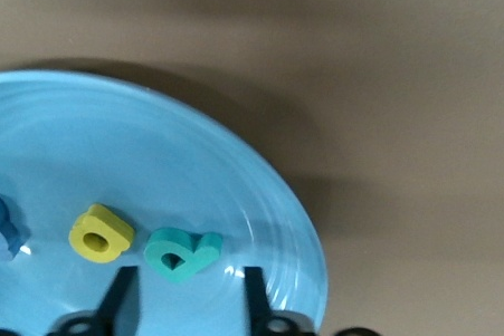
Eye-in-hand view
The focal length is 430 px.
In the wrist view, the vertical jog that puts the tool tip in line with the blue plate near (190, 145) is 5.5 cm up.
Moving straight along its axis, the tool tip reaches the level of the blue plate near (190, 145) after 0.6 cm.
